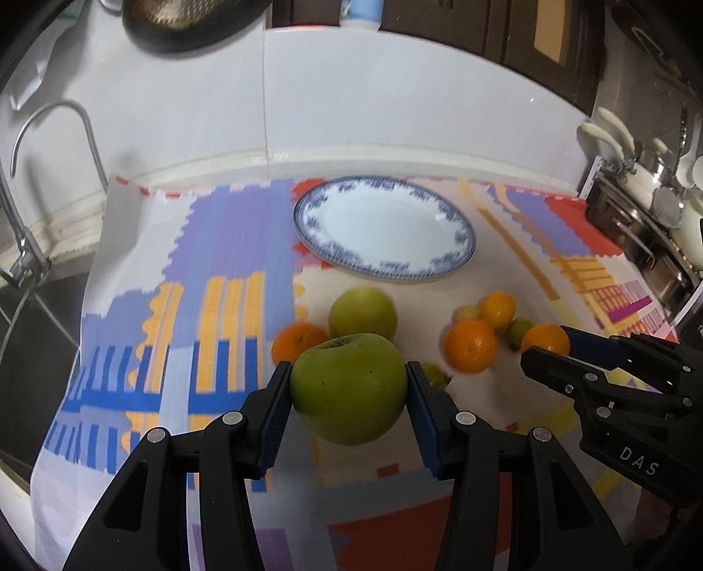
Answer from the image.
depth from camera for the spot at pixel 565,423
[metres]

About 0.16 m from the camera.

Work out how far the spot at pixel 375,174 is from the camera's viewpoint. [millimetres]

The depth is 389 mm.

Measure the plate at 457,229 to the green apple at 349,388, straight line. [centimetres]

I get 28 cm.

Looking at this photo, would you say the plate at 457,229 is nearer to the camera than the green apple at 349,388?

No.

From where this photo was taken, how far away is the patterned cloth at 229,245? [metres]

Estimated at 0.28 m.

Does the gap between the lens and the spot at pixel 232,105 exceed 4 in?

Yes.

